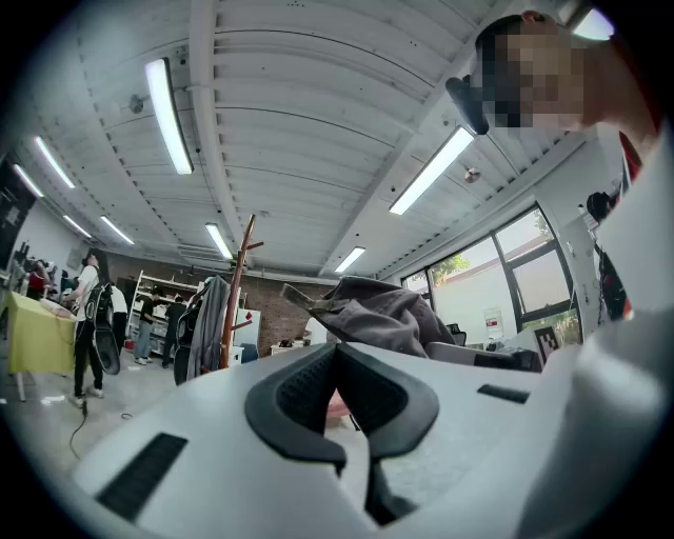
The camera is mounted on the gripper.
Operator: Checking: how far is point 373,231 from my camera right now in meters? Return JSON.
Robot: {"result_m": 2.96}
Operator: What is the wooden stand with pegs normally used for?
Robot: It is normally used for hanging up coats and other clothes.
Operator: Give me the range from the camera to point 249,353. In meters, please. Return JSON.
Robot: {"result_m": 2.48}
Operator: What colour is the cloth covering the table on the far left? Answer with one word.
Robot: Yellow
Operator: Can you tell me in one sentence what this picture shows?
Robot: It is a fisheye view from a gripper in a bright workshop-like room, with a person whose face is blurred close by on the right, grey fabric just beyond the gripper, and several people standing in the background on the left.
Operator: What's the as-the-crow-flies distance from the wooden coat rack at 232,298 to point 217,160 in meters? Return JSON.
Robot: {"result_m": 1.80}
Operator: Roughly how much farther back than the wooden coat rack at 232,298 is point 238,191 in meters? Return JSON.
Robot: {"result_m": 1.32}
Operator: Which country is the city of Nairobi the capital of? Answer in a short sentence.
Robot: Nairobi is the capital of Kenya.
